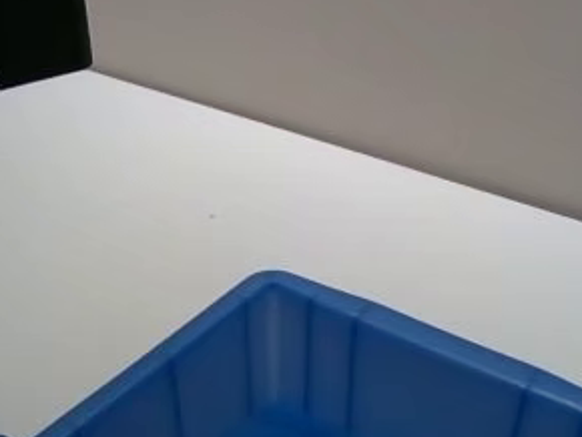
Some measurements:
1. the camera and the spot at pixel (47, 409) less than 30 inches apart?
yes
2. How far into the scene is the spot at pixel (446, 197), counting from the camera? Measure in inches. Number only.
21.4
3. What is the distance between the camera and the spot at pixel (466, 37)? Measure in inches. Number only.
20.8
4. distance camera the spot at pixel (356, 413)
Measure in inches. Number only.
13.5
